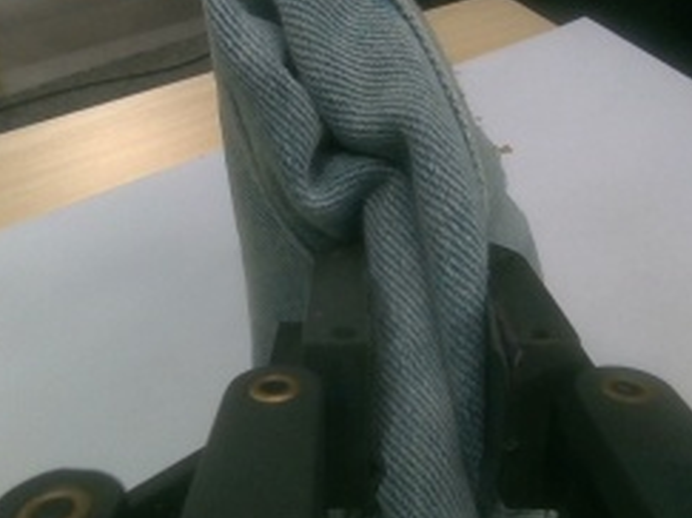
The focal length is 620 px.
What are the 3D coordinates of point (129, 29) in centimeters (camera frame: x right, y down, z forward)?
(-55.9, -59.3, 158.7)

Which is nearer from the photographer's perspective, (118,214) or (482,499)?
(482,499)

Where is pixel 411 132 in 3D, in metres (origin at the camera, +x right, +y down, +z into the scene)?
(0.009, -0.017, 0.085)

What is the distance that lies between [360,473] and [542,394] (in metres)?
0.025

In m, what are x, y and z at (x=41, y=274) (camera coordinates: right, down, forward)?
(-0.144, 0.007, 0.293)

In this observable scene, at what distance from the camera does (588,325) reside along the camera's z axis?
0.319 m

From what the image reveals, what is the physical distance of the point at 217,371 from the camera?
272 millimetres

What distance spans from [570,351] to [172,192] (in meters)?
0.296

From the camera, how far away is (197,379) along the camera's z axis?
26.8cm

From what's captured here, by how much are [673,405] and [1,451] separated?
0.246 m

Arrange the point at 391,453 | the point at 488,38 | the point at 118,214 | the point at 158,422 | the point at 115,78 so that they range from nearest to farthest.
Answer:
1. the point at 391,453
2. the point at 158,422
3. the point at 118,214
4. the point at 488,38
5. the point at 115,78

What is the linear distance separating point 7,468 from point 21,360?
0.156 feet

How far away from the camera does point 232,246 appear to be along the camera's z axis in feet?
1.051

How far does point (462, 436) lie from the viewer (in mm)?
83

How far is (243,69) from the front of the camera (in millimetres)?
89

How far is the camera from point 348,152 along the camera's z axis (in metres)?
0.090

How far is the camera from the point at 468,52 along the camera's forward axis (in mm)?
528

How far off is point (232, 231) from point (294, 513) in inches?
11.10

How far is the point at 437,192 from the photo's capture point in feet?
0.271

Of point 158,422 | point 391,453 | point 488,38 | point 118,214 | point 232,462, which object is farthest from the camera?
point 488,38

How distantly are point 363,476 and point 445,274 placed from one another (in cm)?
2.8

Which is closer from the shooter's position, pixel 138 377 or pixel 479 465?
pixel 479 465

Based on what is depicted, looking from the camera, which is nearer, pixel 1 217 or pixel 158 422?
pixel 158 422
